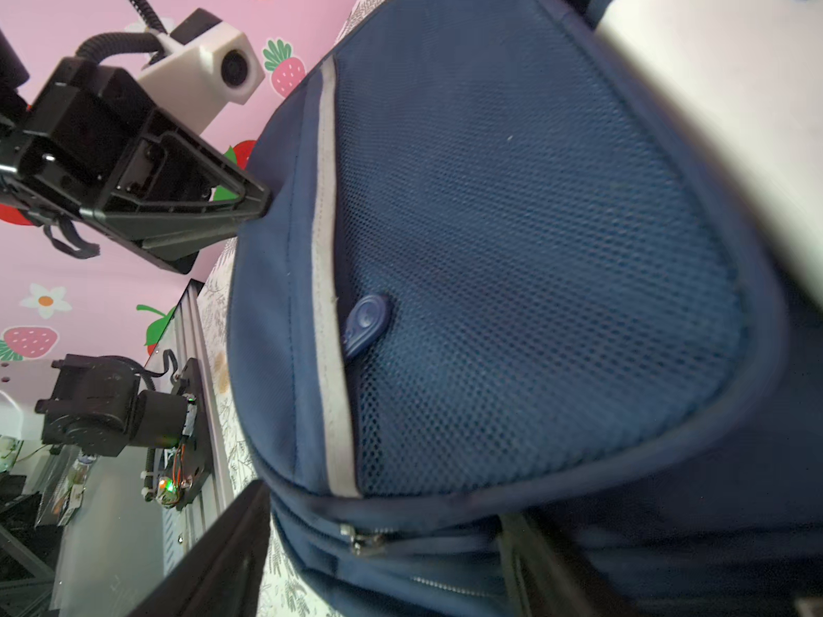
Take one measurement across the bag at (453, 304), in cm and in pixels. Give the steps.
True span ≈ 14.0 cm
Edge pixels: (257, 471), (667, 124)
Span in the image = √((667 − 257)² + (471 − 124)²) = 537 px
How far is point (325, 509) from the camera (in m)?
0.10
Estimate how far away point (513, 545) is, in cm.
7.9
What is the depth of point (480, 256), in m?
0.09
